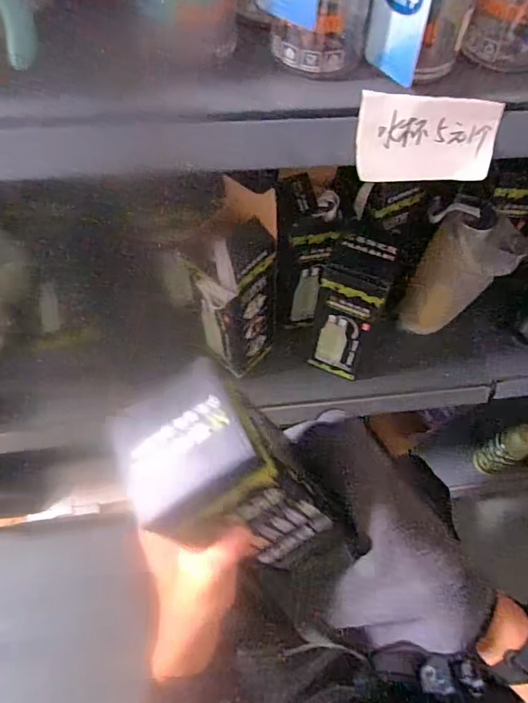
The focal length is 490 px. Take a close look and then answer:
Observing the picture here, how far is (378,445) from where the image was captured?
0.835 m

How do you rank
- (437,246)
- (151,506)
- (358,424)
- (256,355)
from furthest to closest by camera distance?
(358,424) > (256,355) > (437,246) > (151,506)

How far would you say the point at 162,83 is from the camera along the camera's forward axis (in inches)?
13.16

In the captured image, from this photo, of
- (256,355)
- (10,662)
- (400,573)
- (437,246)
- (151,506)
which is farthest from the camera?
(10,662)

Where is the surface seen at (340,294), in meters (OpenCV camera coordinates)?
(0.086, -0.064, 0.532)

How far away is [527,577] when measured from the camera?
3.496ft

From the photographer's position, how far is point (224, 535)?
31.5cm

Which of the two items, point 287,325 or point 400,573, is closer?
point 400,573

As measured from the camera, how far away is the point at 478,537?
117.5 centimetres

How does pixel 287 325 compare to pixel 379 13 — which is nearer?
pixel 379 13

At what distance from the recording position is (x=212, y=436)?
0.274m

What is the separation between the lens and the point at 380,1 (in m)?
0.269

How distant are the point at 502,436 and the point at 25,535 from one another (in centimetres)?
112.1

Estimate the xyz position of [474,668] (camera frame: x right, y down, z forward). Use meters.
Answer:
(0.165, 0.246, 0.382)

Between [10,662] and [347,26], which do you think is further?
[10,662]

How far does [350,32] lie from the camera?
289 millimetres

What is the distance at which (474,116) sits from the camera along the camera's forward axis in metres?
0.289

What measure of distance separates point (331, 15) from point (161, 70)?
11.9 cm

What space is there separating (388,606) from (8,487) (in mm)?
1072

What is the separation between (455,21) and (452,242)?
1.185 feet

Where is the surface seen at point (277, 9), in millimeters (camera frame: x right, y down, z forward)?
(9, -202, 277)

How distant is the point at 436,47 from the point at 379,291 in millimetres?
262

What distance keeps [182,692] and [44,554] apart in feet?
3.301
